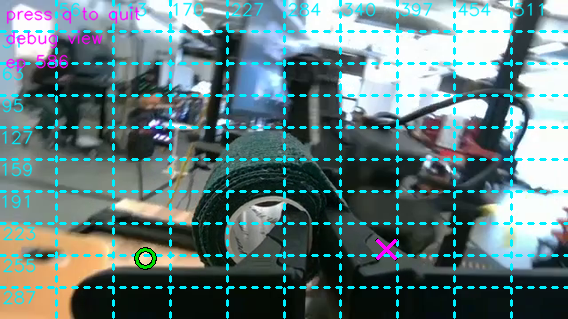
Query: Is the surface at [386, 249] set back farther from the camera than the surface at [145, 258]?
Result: No
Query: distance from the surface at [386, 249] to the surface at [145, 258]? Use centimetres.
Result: 59
